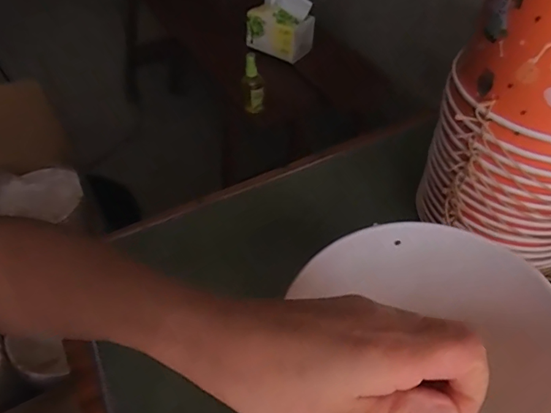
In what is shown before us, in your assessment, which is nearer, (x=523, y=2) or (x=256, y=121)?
(x=523, y=2)

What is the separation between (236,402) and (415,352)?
78 millimetres

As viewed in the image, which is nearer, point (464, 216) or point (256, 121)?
point (464, 216)

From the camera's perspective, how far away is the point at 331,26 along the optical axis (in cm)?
125.8

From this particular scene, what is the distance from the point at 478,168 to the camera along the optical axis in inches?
15.00

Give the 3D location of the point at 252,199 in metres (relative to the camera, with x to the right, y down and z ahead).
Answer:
(-0.026, -0.008, 0.556)

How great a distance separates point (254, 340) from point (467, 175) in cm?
26.7

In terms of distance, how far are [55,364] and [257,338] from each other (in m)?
0.61

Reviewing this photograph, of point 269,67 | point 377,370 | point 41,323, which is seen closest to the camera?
point 377,370

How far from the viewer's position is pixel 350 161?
23.25 inches

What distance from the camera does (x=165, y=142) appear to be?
1.70 m

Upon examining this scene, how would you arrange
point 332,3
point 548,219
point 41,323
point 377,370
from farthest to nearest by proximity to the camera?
point 332,3, point 548,219, point 41,323, point 377,370

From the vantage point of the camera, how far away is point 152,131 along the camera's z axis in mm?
1639

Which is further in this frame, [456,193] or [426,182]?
[426,182]

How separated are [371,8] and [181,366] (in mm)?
1206

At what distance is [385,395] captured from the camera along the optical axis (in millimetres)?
202

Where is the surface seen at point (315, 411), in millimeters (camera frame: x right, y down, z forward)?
(16, 83, 193)

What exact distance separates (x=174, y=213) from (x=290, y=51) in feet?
2.23

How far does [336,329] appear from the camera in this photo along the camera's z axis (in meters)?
0.20

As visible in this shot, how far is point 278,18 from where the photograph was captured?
1.04 m

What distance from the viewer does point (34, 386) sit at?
26.32 inches

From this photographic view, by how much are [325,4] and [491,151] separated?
3.209ft

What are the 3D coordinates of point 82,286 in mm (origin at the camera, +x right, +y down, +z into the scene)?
(-117, 49, 298)
